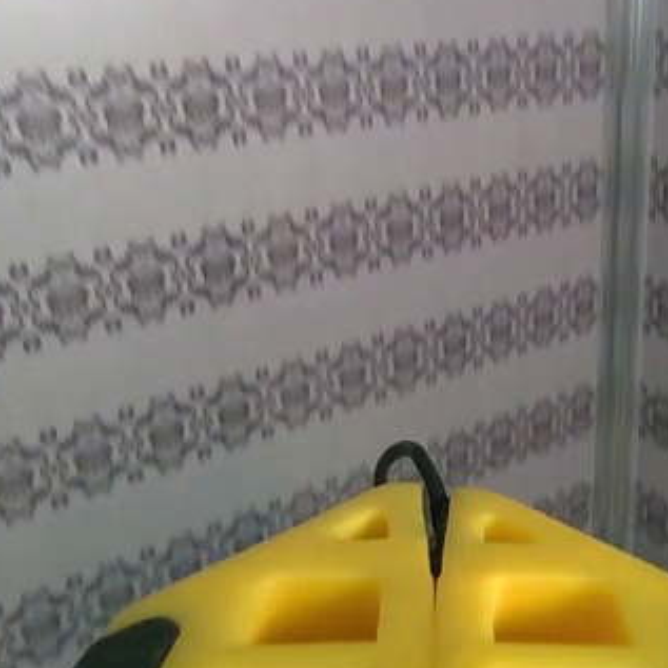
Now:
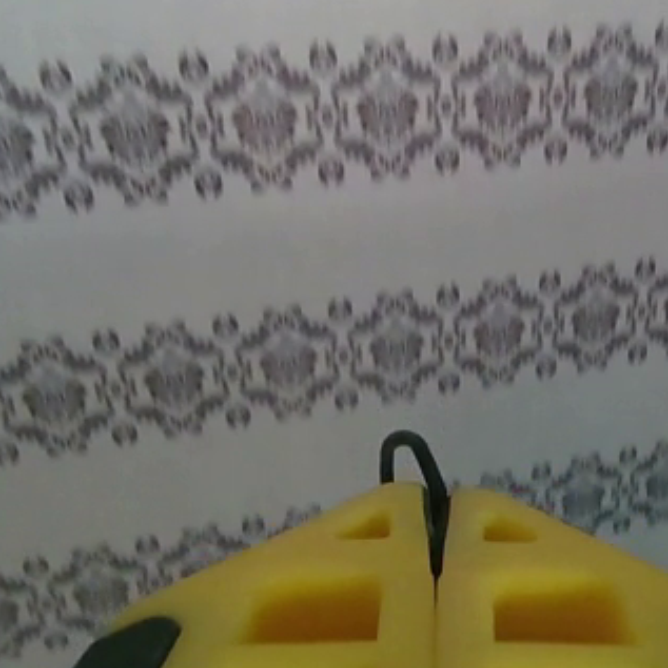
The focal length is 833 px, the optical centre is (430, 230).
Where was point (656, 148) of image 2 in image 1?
[187, 312]
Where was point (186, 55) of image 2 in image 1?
out of view
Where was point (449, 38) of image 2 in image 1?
[20, 264]
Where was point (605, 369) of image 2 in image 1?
[182, 468]
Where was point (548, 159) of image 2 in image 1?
[109, 331]
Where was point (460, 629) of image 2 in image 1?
on the gripper
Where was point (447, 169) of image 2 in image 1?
[33, 349]
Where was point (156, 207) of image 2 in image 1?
out of view
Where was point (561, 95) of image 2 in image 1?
[110, 289]
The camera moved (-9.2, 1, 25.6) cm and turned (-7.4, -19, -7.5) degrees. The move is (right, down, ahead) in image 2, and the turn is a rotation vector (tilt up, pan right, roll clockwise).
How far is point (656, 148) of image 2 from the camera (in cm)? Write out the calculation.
In image 1: (187, 312)
Lens distortion: small
Corrected for the turn = (187, 312) rotated by (7.4, 19, 7.5) degrees = (468, 189)
Parallax in x = 468 − 656 = -188 px
Pixels from centre = 468 − 430 = 38 px
Depth = (focal length × move right − pixels from centre × move ahead) / parallax = (833 × (-9.2) − 38 × 25.6) / (-188) = (-7663.6 − 972.8) / (-188) = -8636.4 / (-188) = 45.9 cm
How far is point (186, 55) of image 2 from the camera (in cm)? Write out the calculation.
In image 1: out of view, so can't triangulate
Depth ≈ 37.6 cm
